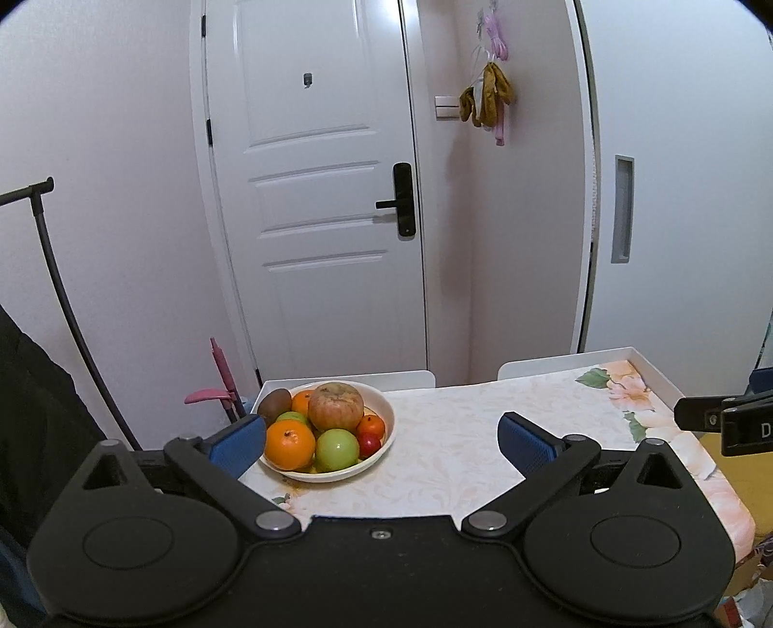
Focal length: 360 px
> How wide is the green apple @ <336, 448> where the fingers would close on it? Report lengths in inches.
My estimate is 2.0 inches.
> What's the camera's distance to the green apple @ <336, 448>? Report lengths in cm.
Around 40.5 centimeters.
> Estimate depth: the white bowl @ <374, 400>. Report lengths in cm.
The depth is 52.7 centimeters.
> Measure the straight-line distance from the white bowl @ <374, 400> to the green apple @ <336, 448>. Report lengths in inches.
Looks like 5.3 inches.
